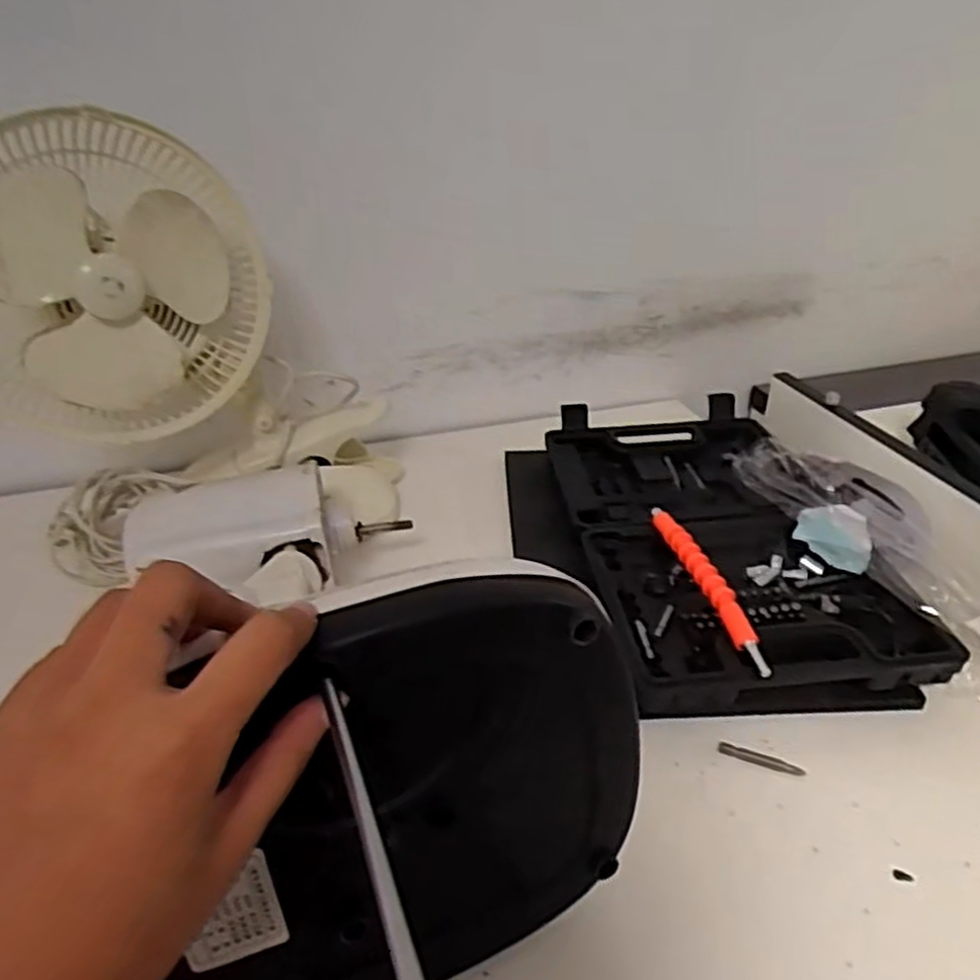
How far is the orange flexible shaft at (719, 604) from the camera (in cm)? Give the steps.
Opposite edges: (659, 508), (771, 675)
True size ≈ 13.6 cm
Size in pixels = √((771 − 659)² + (675 − 508)²) = 201 px
Focal length ≈ 740 px
Distance = focal length × true size / size in pixels = 740 × 13.6 / 201 = 50.1 cm
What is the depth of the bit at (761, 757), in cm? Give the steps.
Opposite edges: (717, 746), (805, 774)
True size ≈ 5.4 cm
Size in pixels = √((805 − 717)² + (774 − 746)²) = 92 px
Distance = focal length × true size / size in pixels = 740 × 5.4 / 92 = 43.4 cm
